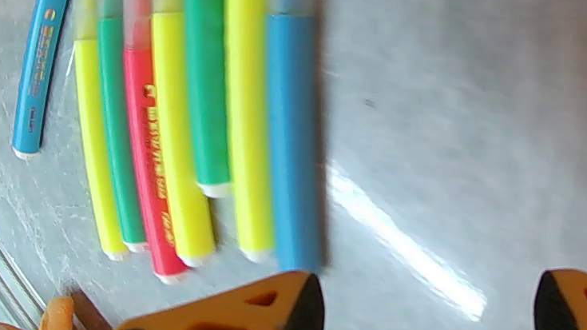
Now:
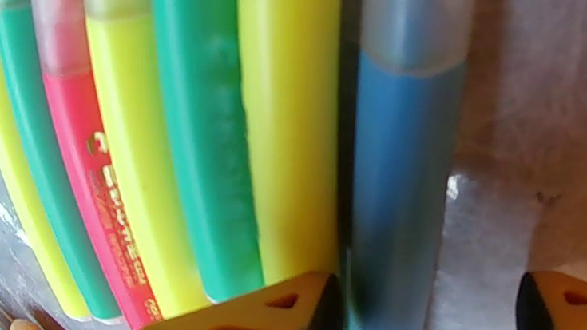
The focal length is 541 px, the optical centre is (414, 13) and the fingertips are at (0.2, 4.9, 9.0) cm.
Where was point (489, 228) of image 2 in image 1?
[342, 126]
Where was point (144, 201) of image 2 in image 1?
[169, 119]
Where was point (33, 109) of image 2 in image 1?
[112, 76]
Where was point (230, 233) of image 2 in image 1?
[213, 130]
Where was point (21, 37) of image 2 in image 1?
[112, 34]
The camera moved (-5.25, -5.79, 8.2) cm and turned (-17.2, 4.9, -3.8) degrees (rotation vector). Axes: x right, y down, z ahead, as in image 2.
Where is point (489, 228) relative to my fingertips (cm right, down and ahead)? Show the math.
In image 1: (342, 126)
Lens distortion: small
With the camera's turn undone = (342, 126) rotated by (17.2, -4.9, 3.8) degrees = (293, -44)
Parallax in y = -44 − 228 = -272 px
Pixels from centre = -44 − 13 = -57 px
Depth = (focal length × move down − pixels from centre × move ahead) / parallax = (541 × (-5.79) − (-57) × 8.2) / (-272) = (-3132.39 − (-467.4)) / (-272) = -2664.99 / (-272) = 9.8 cm
Right of the camera ≈ 1.5 cm
Down from the camera ≈ 4.2 cm
Offset = (right, down, depth) − fingertips = (1.5, 4.2, 9.8) − (0.2, 4.9, 9.0) = (1.3, -0.7, 0.8) cm
Between the fingers? maybe
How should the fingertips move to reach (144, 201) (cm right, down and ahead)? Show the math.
In image 1: (169, 119)
Lens distortion: small
With the camera's turn undone = (169, 119) rotated by (17.2, -4.9, 3.8) degrees = (112, -63)
Parallax in y = -63 − 201 = -264 px
Pixels from centre = -63 − 13 = -76 px
Depth = (focal length × move down − pixels from centre × move ahead) / parallax = (541 × (-5.79) − (-76) × 8.2) / (-264) = (-3132.39 − (-623.2)) / (-264) = -2509.19 / (-264) = 9.5 cm
Right of the camera ≈ -5.6 cm
Down from the camera ≈ 3.9 cm
Offset = (right, down, depth) − fingertips = (-5.6, 3.9, 9.5) − (0.2, 4.9, 9.0) = (-5.8, -1.0, 0.5) cm
Between the fingers? no
